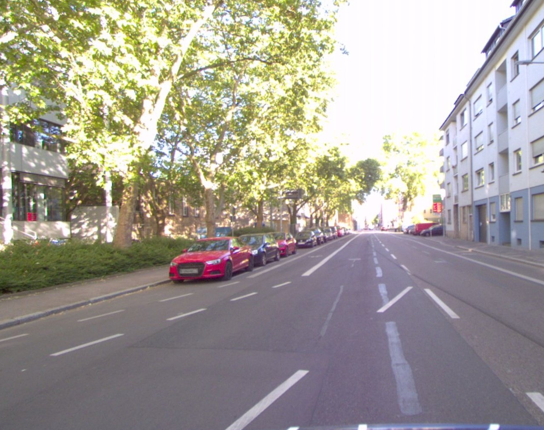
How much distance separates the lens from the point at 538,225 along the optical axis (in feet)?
56.3

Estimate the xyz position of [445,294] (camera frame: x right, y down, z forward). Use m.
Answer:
(4.19, 1.89, 8.55)

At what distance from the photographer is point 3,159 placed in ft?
74.8

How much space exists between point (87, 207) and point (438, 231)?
40.5 meters

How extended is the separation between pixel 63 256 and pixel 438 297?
1188cm

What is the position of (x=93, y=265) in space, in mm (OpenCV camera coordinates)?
(-5427, 1677, 14301)

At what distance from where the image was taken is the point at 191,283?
14.2 metres

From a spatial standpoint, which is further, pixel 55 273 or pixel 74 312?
pixel 55 273

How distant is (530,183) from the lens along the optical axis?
59.2ft

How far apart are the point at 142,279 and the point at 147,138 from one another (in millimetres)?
5492

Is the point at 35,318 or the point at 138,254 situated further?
the point at 138,254

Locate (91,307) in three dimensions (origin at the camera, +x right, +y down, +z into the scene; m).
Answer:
(-4.06, 2.23, 10.54)

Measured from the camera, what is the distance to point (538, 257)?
49.5 feet

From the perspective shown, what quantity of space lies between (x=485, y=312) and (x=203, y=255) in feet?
29.8

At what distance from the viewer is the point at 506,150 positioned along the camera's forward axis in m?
21.9

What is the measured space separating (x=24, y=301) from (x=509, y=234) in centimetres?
2456

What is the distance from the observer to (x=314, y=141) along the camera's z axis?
3143 centimetres

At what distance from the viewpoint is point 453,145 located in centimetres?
3681

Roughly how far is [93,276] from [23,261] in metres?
1.77

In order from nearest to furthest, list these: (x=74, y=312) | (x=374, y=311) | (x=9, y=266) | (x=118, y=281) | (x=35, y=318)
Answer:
(x=374, y=311)
(x=35, y=318)
(x=74, y=312)
(x=9, y=266)
(x=118, y=281)

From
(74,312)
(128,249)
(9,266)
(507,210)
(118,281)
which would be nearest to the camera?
(74,312)

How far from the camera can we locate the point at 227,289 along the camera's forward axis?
12.0m

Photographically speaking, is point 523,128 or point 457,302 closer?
point 457,302
